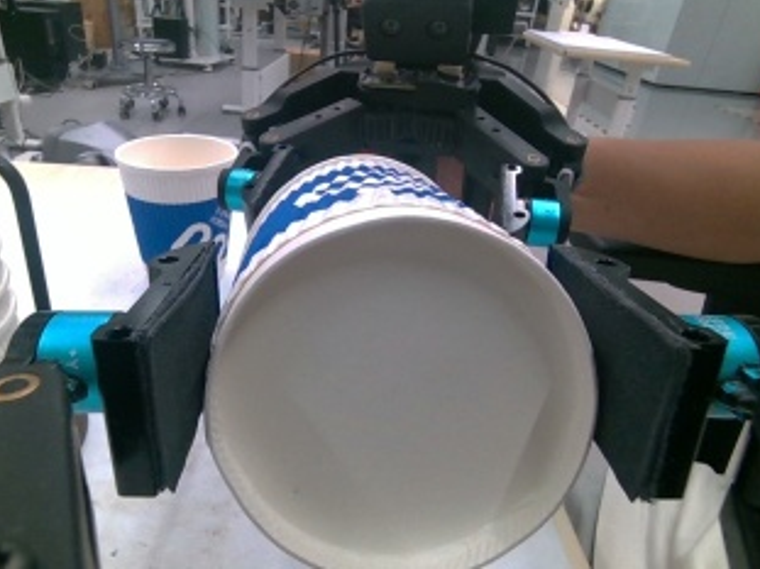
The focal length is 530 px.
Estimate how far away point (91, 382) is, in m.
0.079
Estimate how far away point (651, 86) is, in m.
4.701
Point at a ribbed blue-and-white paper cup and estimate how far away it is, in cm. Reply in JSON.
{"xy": [401, 382], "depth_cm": 8.3}
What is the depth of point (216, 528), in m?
0.218
